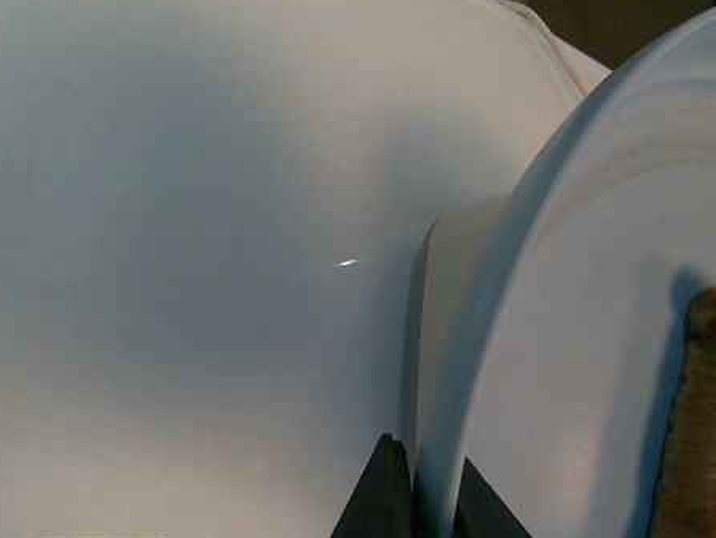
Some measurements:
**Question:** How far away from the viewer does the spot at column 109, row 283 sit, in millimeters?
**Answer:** 345 millimeters

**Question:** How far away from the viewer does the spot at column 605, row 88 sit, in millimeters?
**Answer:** 98 millimeters

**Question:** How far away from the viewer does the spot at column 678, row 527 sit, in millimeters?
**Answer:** 131 millimeters

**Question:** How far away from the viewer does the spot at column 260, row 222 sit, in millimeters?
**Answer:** 406 millimeters

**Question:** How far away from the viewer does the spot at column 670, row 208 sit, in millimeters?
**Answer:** 147 millimeters

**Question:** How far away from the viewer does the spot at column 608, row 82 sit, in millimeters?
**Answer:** 98 millimeters

